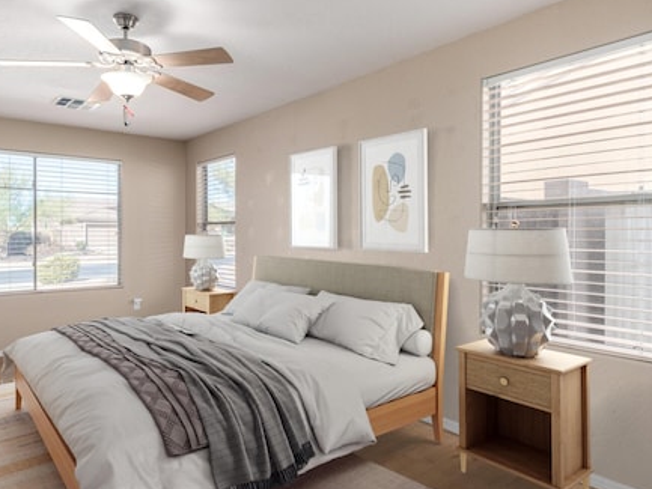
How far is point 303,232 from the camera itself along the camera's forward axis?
444cm

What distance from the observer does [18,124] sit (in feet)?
15.7

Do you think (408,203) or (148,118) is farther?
(148,118)

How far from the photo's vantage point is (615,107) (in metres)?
2.64

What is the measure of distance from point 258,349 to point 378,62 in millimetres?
2255

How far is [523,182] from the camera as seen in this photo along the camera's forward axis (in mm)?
2986

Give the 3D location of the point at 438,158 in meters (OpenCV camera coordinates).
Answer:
(0.76, -0.60, 3.35)

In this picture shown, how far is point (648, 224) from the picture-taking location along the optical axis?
2.55 meters

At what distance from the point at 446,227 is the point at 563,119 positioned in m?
0.95

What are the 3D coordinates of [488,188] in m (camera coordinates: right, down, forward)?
(1.01, -0.36, 3.12)

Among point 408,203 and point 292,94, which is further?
point 292,94

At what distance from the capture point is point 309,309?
344 cm

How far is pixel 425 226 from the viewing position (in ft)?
11.3

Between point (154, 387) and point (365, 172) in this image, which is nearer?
point (154, 387)

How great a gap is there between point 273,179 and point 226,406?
3055mm

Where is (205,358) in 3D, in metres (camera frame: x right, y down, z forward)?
(-0.65, 0.61, 2.52)

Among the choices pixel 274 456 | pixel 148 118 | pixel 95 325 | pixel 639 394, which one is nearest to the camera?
pixel 274 456

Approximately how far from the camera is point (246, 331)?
11.3 ft

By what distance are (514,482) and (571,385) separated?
2.27 ft

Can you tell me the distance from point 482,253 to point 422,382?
980 mm

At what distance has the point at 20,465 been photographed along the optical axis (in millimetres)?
2603

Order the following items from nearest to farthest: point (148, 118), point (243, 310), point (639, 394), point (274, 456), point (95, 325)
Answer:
point (274, 456)
point (639, 394)
point (95, 325)
point (243, 310)
point (148, 118)

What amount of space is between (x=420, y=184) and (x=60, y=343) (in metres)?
2.63
